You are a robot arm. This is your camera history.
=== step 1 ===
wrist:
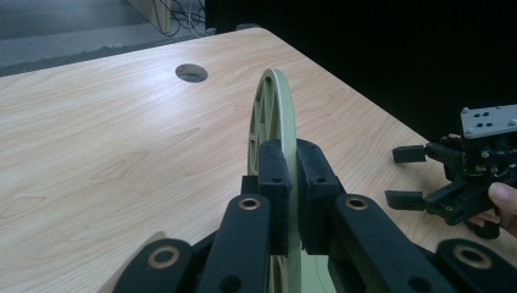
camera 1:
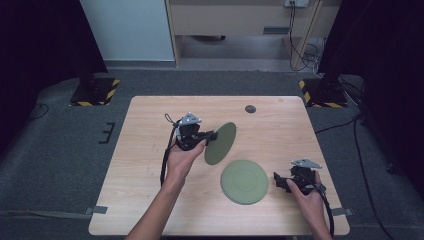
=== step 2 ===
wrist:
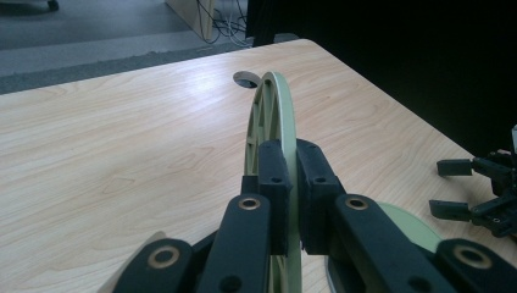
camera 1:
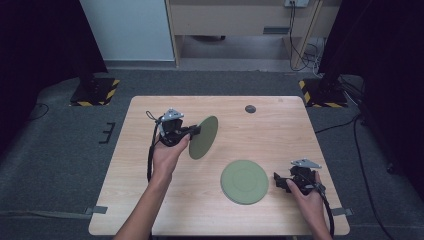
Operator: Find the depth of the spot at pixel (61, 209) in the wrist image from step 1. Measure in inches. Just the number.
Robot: 9.1
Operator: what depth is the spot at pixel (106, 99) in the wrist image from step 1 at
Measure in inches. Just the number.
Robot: 13.0
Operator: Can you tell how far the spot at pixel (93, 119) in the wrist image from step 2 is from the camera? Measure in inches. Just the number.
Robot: 12.7
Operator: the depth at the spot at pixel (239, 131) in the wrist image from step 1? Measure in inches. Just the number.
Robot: 13.9
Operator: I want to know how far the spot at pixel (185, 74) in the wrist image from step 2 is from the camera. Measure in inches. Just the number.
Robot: 16.5
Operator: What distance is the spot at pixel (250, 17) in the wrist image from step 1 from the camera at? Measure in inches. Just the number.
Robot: 53.1
